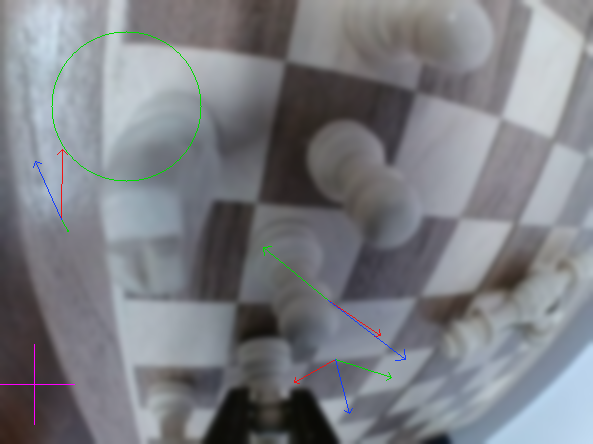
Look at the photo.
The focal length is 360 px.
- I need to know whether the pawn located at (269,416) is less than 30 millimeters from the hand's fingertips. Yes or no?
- Yes
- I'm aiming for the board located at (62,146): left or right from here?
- Left
